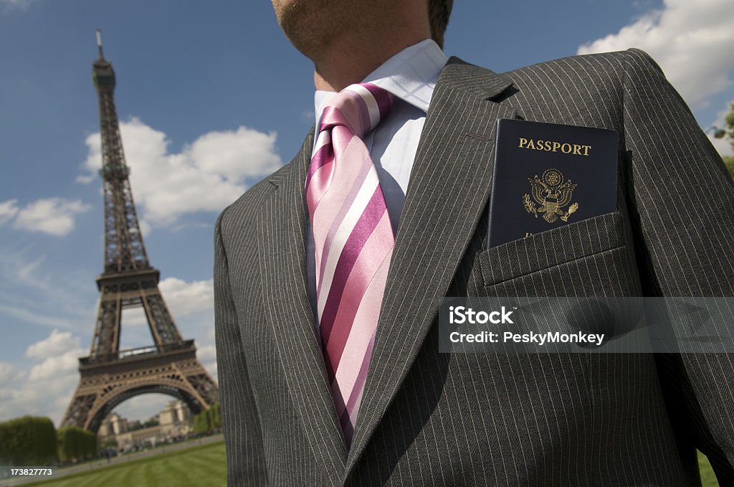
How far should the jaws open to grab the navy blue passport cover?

3.1 inches

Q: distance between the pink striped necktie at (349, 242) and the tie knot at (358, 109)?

4.8 inches

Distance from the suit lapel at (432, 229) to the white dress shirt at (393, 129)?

5.3 inches

